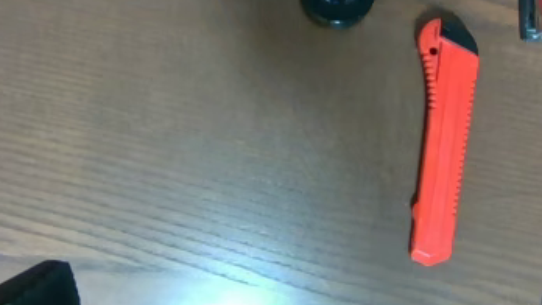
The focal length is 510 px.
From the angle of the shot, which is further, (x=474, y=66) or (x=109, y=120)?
(x=109, y=120)

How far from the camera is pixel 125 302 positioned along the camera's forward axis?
318mm

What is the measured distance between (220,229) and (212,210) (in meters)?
0.012

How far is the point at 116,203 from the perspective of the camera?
1.046 feet

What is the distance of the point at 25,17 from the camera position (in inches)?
12.63

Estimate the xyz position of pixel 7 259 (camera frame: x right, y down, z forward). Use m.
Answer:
(-0.158, 0.064, 0.321)

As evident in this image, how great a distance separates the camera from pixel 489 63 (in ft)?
1.018

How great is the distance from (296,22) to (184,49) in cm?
7.2

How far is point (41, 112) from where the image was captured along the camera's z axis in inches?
12.61

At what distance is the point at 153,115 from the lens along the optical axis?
31.8 cm

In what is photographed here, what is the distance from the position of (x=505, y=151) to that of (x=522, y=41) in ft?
0.237

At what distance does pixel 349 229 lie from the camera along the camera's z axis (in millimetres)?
314

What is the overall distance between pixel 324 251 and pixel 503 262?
112mm

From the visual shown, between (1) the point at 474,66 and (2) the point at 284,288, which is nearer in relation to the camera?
(1) the point at 474,66

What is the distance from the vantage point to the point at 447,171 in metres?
0.298

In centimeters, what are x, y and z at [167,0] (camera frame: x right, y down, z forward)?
(-6.5, -9.6, 31.8)

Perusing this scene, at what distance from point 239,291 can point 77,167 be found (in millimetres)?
125

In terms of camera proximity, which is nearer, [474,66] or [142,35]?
[474,66]

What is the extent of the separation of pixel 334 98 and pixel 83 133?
15.6 cm

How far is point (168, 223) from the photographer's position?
31.7 centimetres

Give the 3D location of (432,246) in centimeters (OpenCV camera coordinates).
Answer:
(9.7, 5.6, 30.2)
